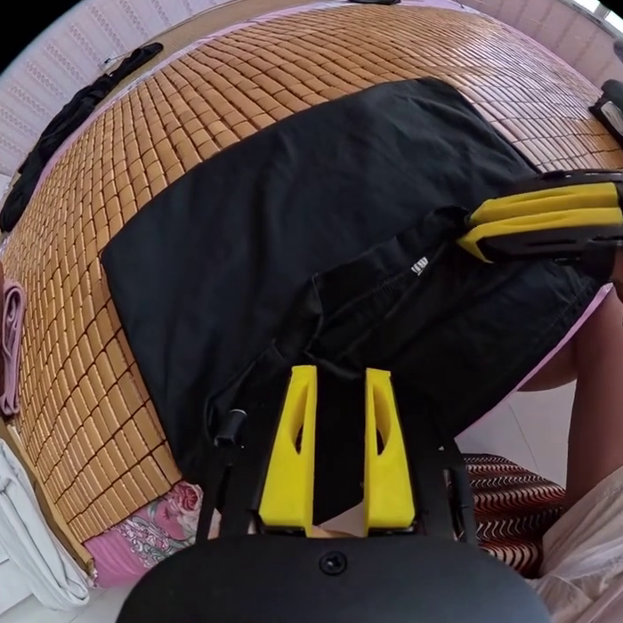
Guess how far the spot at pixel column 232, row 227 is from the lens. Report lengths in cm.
Roughly 20.6 cm from the viewpoint.
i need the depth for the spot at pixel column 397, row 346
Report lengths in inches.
It's roughly 6.7 in from the lens.
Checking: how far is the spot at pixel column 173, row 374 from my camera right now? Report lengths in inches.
It's about 7.3 in away.
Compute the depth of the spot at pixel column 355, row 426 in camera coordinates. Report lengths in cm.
16.4 cm.
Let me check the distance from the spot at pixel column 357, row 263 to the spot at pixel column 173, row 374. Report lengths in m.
Just about 0.168 m.
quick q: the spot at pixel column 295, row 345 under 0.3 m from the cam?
Yes
